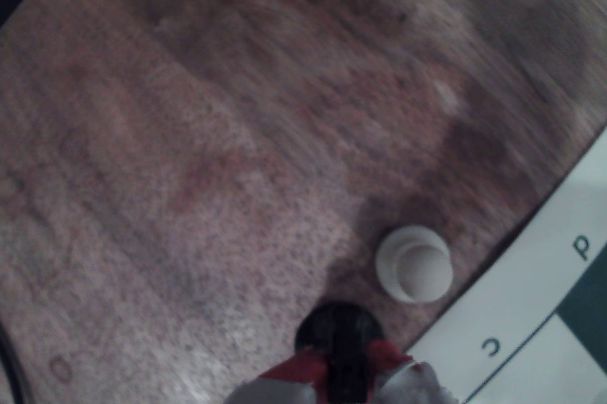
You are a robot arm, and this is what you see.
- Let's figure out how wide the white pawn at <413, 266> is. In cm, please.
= 1.9
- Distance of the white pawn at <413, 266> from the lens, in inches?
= 5.0
